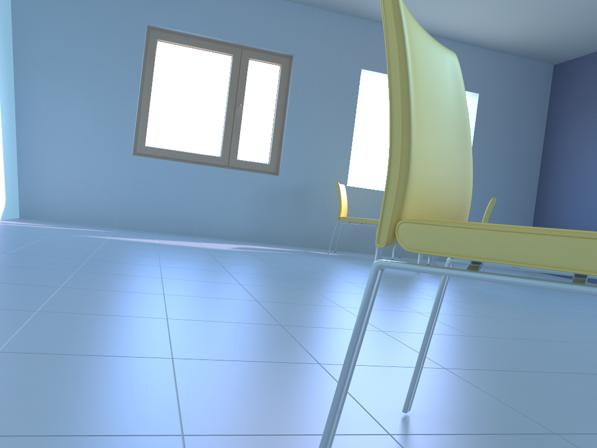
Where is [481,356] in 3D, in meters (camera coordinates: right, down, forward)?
(0.55, 0.40, 1.55)

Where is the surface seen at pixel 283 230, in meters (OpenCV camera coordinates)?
(-0.16, 0.07, 5.43)

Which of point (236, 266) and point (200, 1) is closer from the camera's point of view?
point (236, 266)

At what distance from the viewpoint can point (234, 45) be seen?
526cm

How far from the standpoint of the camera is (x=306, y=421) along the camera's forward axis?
35.7 inches

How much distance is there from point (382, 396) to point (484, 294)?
91.3 inches

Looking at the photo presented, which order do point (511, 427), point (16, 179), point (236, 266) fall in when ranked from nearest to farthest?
point (511, 427) → point (236, 266) → point (16, 179)

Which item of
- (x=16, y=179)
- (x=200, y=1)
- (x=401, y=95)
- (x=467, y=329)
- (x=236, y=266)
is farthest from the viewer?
(x=200, y=1)

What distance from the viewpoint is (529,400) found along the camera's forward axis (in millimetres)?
1181

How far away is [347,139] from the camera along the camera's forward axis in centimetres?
557

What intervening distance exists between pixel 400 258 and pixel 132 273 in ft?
12.6

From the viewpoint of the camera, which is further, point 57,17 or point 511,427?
point 57,17

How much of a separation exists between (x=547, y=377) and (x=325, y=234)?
4189 millimetres

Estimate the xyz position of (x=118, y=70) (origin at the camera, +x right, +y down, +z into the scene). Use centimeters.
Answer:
(-171, -145, 490)

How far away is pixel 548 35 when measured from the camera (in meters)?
5.38

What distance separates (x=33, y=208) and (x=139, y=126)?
48.6 inches

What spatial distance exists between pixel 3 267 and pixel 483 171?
527cm

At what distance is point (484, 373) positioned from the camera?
1.37 metres

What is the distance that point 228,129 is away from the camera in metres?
5.27

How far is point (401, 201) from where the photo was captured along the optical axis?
0.66m

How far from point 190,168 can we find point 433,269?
4.71 meters

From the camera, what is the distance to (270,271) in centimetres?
302

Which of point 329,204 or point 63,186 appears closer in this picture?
point 63,186
